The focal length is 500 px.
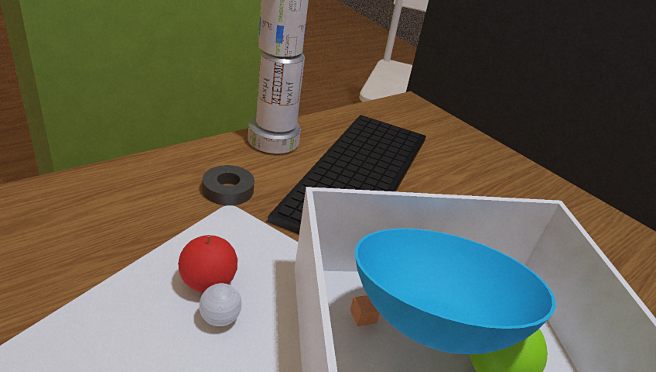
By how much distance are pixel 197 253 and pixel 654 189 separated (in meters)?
0.682

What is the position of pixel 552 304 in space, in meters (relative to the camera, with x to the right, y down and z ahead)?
(0.191, 0.100, 0.422)

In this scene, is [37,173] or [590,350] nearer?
[590,350]

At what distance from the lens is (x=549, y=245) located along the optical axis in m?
0.587

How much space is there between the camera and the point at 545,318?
0.396 m

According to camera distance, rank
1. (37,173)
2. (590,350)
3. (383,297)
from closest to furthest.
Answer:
(383,297)
(590,350)
(37,173)

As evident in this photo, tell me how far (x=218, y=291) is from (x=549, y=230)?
0.386 meters

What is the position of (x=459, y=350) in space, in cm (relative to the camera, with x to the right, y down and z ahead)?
(10.5, 13.2, 39.9)

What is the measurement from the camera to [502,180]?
835 mm

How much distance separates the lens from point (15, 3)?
1.189 metres

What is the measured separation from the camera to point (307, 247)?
0.493 m

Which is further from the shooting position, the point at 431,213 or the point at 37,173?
the point at 37,173

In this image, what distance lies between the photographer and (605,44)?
760mm

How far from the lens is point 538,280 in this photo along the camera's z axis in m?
0.466

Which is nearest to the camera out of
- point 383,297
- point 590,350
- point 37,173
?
point 383,297

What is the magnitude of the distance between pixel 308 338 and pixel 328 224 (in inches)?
5.51

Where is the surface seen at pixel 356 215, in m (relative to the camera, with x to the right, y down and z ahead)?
(0.031, 0.032, 0.551)

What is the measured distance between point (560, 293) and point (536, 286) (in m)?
0.122

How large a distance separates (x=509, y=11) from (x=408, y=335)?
26.40 inches

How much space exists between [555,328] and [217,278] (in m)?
0.384

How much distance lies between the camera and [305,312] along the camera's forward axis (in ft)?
1.572

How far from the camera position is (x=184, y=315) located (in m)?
0.518
